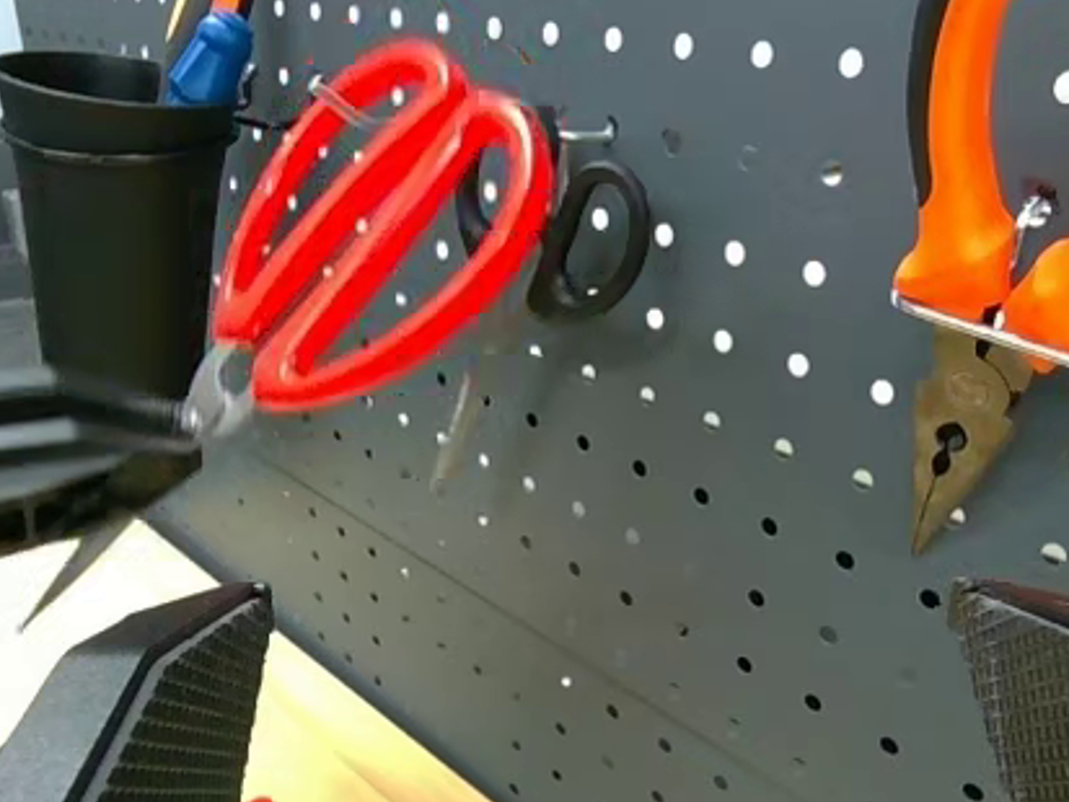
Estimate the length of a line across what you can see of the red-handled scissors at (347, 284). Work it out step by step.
Physical size ≈ 8.3 cm
Edge pixels: (264, 408), (480, 88)
Size in pixels = √((480 − 264)² + (408 − 88)²) = 386 px
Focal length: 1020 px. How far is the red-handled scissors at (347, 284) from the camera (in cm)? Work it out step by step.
Distance = focal length × physical size ÷ size in pixels = 1020 × 8.3 ÷ 386 = 21.9 cm
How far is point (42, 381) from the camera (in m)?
0.21
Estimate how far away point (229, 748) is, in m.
0.09
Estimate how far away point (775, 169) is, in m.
0.24
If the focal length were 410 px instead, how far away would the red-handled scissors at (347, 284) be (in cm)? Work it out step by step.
Distance = focal length × physical size ÷ size in pixels = 410 × 8.3 ÷ 386 = 8.8 cm
